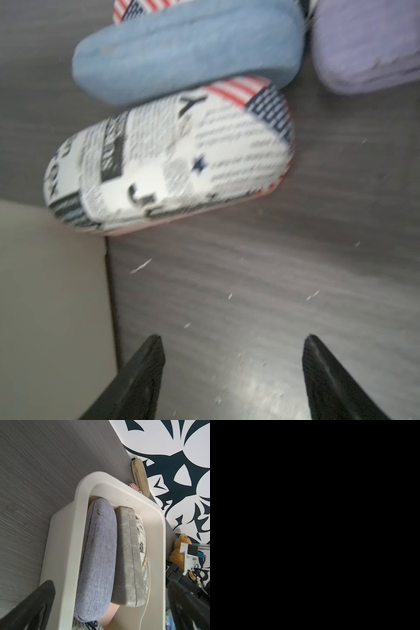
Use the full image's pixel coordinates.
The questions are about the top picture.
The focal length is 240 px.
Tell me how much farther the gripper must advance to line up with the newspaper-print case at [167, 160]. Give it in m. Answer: It's 0.055 m.
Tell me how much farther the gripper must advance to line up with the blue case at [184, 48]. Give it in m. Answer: It's 0.095 m.
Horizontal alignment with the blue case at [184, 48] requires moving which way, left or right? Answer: Left, no doubt.
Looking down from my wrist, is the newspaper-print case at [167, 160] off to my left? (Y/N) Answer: Y
